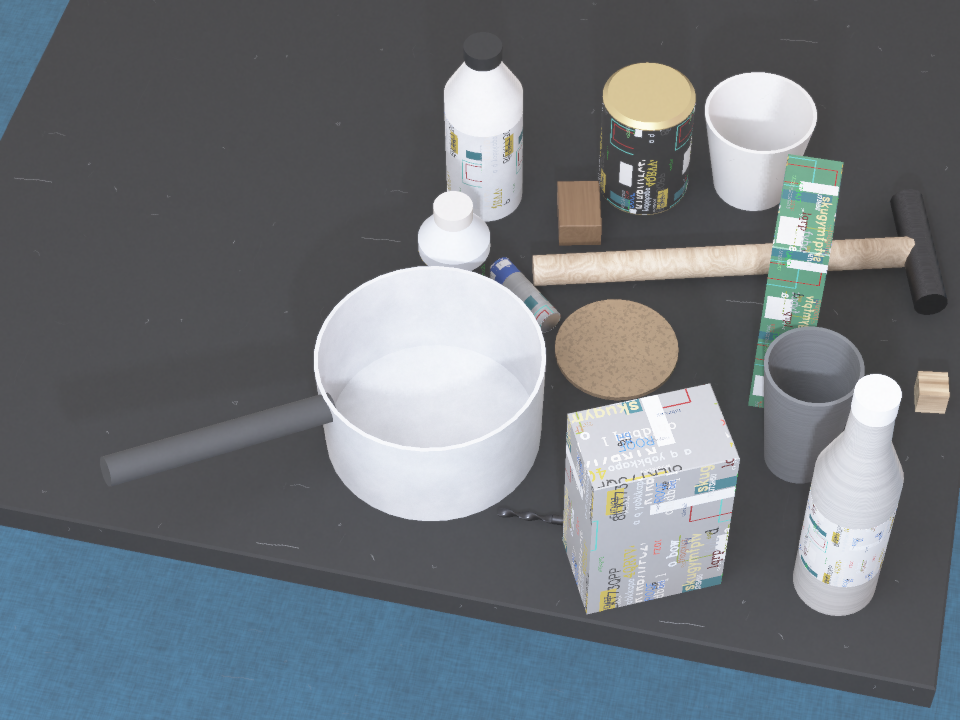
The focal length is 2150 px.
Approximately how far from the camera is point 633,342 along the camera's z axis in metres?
1.692

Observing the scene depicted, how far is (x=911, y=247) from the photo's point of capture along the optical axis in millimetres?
1721

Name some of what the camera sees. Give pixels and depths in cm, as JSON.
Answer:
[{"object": "can", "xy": [646, 138], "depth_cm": 169.8}, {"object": "box", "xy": [648, 497], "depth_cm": 144.3}]

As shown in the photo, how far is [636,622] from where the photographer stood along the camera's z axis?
1.544 meters

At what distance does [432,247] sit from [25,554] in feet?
3.668

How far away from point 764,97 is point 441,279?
13.23 inches

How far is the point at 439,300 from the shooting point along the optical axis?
1649 mm

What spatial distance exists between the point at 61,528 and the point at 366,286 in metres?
0.293

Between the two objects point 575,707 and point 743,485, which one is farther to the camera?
point 575,707

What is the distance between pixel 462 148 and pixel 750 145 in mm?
259

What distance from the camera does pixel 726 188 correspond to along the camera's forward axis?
176.5 cm

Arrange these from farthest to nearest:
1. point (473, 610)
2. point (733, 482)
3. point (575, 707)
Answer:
point (575, 707) → point (473, 610) → point (733, 482)

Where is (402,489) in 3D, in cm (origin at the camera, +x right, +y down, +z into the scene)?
(-5.6, 9.4, 156.7)

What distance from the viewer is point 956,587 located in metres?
2.543

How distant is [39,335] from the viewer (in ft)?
5.600

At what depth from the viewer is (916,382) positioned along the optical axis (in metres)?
1.655

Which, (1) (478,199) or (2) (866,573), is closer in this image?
(2) (866,573)

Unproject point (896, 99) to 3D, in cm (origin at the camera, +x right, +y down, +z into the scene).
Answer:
(35.9, -22.4, 185.2)
